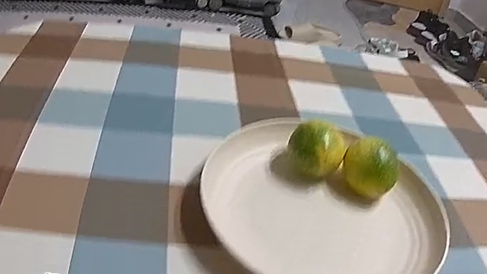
Query: what is distance between the yellow fruit at (369, 163) and the white plate at (313, 241)
Roughly is fine.
Result: 3 in.
Query: Can I get the width of the yellow fruit at (369, 163)? Roughly is fine.
Result: 2 in.
Query: From the camera, how far is the white plate at (313, 241)? Roughly is fine.
Result: 13 in.
Query: Give me the range from the camera to the yellow fruit at (369, 163). Roughly is fine.
Result: 14 in.
